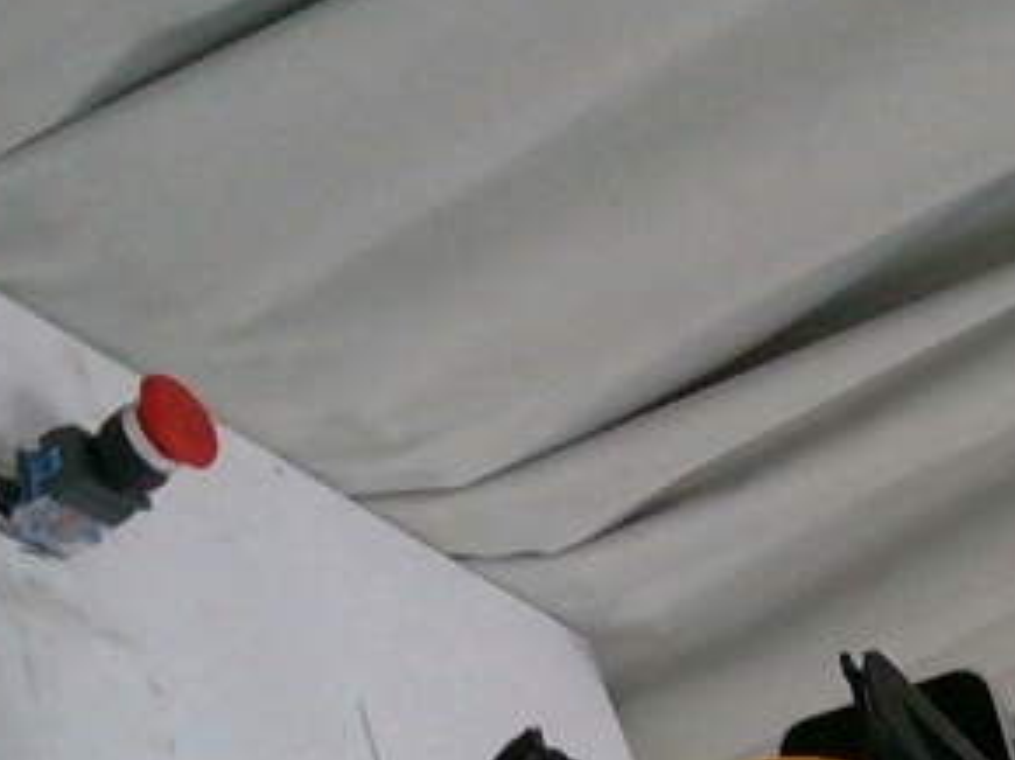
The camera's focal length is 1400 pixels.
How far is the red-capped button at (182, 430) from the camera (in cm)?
49.3
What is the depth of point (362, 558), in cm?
78.4
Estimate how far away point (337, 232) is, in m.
0.58
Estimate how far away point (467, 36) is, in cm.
50.6
